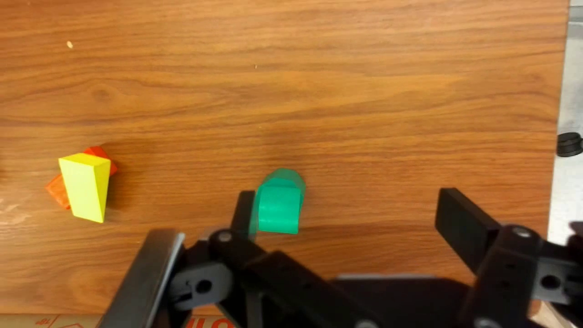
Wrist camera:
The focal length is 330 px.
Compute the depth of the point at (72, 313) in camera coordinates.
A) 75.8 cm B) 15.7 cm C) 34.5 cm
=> C
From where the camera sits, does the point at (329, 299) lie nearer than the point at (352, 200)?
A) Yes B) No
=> A
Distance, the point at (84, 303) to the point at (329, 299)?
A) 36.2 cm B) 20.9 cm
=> A
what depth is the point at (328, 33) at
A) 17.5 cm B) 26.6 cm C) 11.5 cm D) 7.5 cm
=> B
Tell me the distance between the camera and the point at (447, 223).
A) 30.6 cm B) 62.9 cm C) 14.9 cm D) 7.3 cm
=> C
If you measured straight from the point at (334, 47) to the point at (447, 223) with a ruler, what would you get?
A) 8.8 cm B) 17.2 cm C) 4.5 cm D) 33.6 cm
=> B
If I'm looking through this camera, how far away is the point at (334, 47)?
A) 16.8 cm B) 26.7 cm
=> B
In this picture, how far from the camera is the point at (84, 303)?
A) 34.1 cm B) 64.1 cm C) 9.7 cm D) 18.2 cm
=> A
